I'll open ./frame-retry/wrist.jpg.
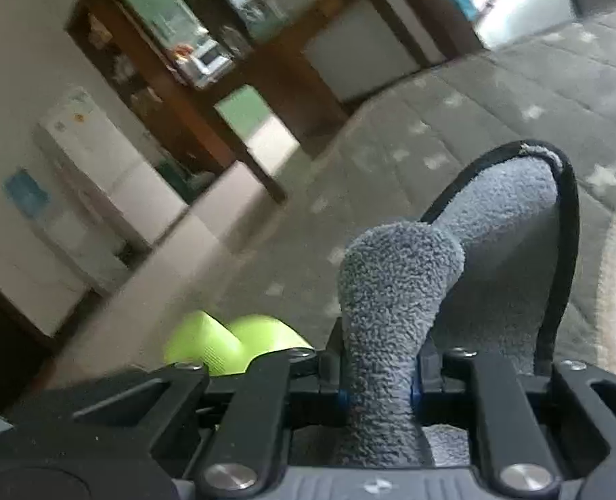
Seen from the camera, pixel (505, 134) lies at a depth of 0.40 m.
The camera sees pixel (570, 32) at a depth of 0.46 m.
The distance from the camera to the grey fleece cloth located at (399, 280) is 0.11 m.
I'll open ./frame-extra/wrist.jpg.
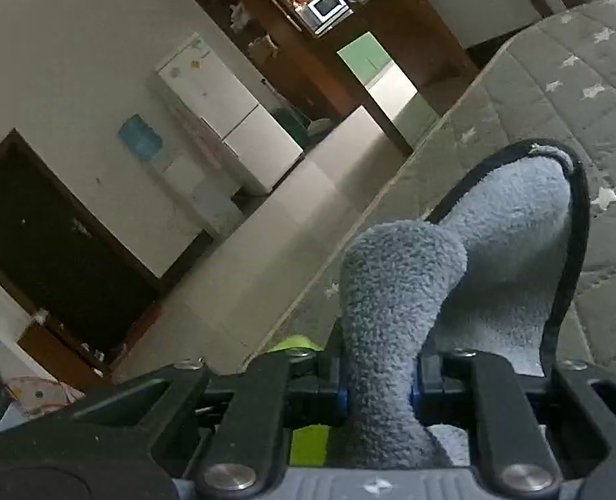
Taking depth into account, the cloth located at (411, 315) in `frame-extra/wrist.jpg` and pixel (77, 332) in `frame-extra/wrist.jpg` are 4.55 m apart.
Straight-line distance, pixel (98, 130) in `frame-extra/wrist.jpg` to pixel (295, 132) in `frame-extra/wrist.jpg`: 1.81 m.
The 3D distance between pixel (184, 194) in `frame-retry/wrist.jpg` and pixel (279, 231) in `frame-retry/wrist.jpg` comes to 4.11 m.
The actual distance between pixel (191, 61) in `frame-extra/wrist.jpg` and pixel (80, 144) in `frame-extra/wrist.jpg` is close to 1.21 m.
